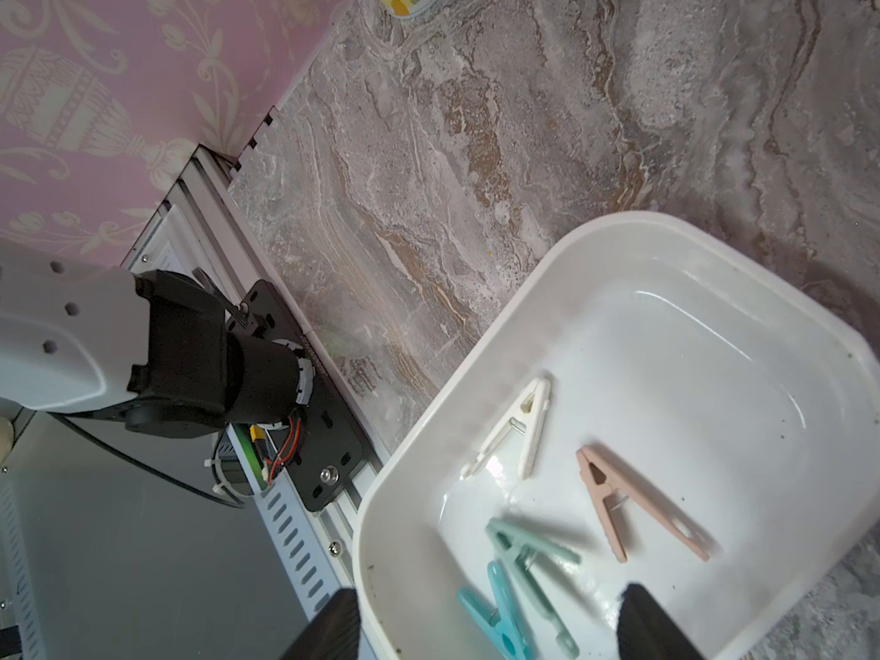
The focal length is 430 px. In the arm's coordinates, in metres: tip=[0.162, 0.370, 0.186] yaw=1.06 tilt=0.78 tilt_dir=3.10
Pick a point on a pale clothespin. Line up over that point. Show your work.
Pale clothespin: pixel (604, 478)
Where the gripper would land: (605, 526)
Offset right in the image ≈ -0.001 m
Offset up in the image ≈ 0.024 m
Image right, in the arm's axes = (cos(yaw), sin(yaw)) = (cos(1.06), sin(1.06)) = (0.489, 0.872)
Image up, in the arm's axes = (-sin(yaw), cos(yaw)) = (-0.872, 0.489)
Move = offset right · image right + offset up · image up = -0.001 · (0.489, 0.872) + 0.024 · (-0.872, 0.489) = (-0.021, 0.011) m
Goal = tip + move = (0.162, 0.370) + (-0.021, 0.011) = (0.141, 0.381) m
Length of the move = √((-0.021)² + 0.011²) = 0.024 m
Lined up already (within 0.02 m)? 0.024 ≥ 0.02, so no
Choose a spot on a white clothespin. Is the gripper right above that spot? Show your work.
White clothespin: pixel (527, 413)
Where the gripper would land: (605, 526)
Offset right in the image ≈ -0.045 m
Offset up in the image ≈ 0.060 m
Image right, in the arm's axes = (cos(yaw), sin(yaw)) = (cos(1.06), sin(1.06)) = (0.489, 0.872)
Image up, in the arm's axes = (-sin(yaw), cos(yaw)) = (-0.872, 0.489)
Move = offset right · image right + offset up · image up = -0.045 · (0.489, 0.872) + 0.060 · (-0.872, 0.489) = (-0.074, -0.010) m
Goal = tip + move = (0.162, 0.370) + (-0.074, -0.010) = (0.088, 0.360) m
Length of the move = √((-0.074)² + (-0.010)²) = 0.075 m
Lined up (within 0.02 m)? 0.075 ≥ 0.02, so no
